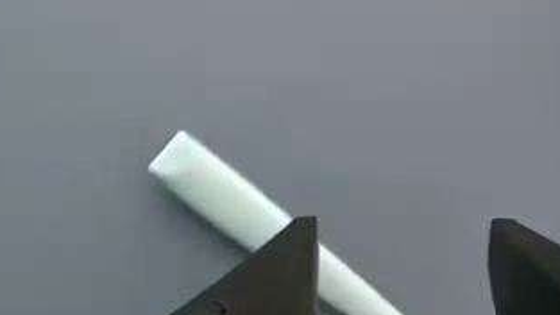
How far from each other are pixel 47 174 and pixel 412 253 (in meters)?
0.11

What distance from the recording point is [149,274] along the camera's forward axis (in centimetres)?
16.8

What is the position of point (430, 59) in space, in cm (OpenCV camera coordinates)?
(5.1, -3.3, 19.0)

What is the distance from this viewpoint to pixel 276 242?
94mm

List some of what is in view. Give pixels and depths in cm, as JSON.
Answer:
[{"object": "pale-blue-handled utensil", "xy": [246, 201], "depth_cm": 16.9}]

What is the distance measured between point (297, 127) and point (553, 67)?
0.10 metres

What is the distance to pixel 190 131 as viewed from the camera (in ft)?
0.58

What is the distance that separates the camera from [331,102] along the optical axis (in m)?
0.18

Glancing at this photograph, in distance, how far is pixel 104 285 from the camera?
0.547ft

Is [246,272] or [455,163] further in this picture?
[455,163]

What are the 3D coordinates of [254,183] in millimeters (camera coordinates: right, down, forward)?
(-7, 8, 176)

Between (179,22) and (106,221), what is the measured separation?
2.51 inches

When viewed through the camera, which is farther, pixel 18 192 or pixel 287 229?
pixel 18 192

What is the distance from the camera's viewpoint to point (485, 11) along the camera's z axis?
0.20 meters

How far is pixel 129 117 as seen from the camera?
6.96 inches

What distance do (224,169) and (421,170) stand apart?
2.44 inches

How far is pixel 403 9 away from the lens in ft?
0.63
